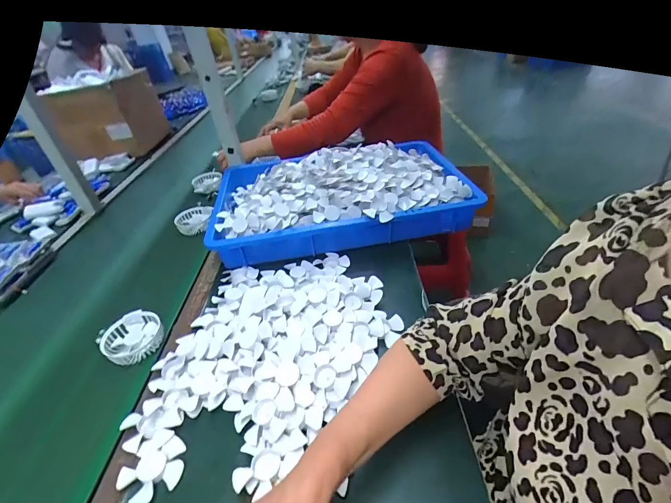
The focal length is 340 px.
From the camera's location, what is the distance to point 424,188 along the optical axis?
72.0 centimetres

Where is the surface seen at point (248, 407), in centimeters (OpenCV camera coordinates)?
(-11.3, 20.2, 43.5)

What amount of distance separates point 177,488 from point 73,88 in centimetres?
131.3

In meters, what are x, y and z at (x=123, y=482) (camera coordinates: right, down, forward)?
(-0.241, 0.263, 0.382)

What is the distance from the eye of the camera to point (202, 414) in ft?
1.452

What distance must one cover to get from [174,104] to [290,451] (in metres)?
1.893

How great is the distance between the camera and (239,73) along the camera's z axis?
2.378 meters

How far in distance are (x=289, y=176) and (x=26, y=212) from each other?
2.447 ft

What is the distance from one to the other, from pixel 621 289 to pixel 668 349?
0.044 metres

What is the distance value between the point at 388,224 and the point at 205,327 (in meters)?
0.380

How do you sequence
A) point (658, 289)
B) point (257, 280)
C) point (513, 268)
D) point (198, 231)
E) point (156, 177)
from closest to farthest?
point (658, 289) → point (257, 280) → point (198, 231) → point (156, 177) → point (513, 268)

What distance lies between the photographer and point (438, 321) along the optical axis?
15.16 inches

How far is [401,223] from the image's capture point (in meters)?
0.667

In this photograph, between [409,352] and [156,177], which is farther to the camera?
[156,177]

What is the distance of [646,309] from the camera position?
0.673 feet

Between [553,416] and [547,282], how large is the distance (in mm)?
102

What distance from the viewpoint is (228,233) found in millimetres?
662

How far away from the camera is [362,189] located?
2.260 feet

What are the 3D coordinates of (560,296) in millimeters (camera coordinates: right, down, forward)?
(180, 36, 269)

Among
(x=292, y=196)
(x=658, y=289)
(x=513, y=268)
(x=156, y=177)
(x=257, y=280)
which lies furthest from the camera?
(x=513, y=268)

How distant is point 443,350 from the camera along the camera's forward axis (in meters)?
0.365

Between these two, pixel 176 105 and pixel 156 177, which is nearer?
pixel 156 177
